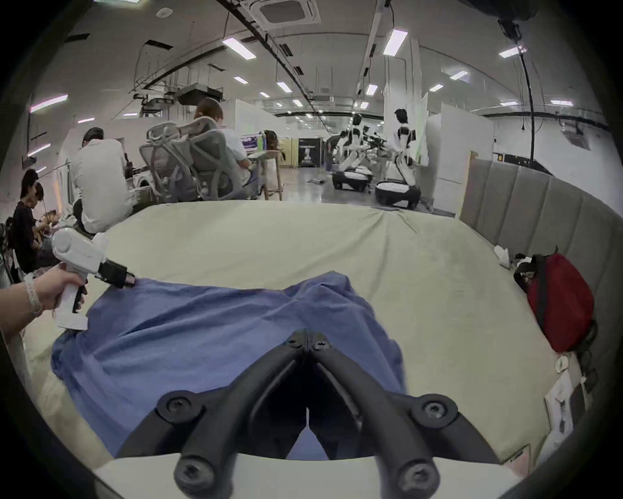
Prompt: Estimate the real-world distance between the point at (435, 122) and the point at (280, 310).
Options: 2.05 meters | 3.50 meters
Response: 3.50 meters

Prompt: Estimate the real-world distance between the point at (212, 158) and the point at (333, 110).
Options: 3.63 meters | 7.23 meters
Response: 7.23 meters

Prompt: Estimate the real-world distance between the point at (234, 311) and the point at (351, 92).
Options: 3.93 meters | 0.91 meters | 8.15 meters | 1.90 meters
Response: 8.15 meters

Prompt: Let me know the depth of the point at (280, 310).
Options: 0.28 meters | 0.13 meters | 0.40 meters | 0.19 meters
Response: 0.28 meters

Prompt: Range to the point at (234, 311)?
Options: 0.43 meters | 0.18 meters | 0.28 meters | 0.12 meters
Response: 0.28 meters

